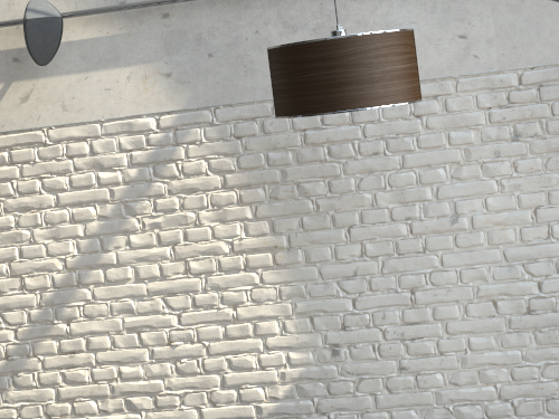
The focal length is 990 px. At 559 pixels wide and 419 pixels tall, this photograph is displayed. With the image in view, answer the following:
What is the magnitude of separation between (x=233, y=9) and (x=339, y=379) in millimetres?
1771

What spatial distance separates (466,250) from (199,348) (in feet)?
4.29

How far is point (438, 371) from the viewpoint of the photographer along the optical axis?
4.66 m

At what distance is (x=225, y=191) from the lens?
460 cm

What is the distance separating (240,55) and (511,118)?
1236 millimetres

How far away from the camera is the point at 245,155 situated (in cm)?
457

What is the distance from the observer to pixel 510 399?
4.66 m

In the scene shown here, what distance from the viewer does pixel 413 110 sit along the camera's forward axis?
4504mm

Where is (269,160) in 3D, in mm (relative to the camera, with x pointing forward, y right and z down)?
(4564, -45, -227)

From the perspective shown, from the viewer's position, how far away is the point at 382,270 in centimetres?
461

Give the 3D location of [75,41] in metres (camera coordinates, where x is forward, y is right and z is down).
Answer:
(4.54, -0.96, -0.78)

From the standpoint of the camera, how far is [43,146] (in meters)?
4.62

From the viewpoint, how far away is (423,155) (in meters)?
4.53

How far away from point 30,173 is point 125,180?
46cm

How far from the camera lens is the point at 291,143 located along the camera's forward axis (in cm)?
455

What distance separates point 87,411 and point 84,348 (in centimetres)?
31

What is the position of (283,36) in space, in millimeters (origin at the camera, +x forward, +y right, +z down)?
(4486, 19, -789)

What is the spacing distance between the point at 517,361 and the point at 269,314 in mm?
1120
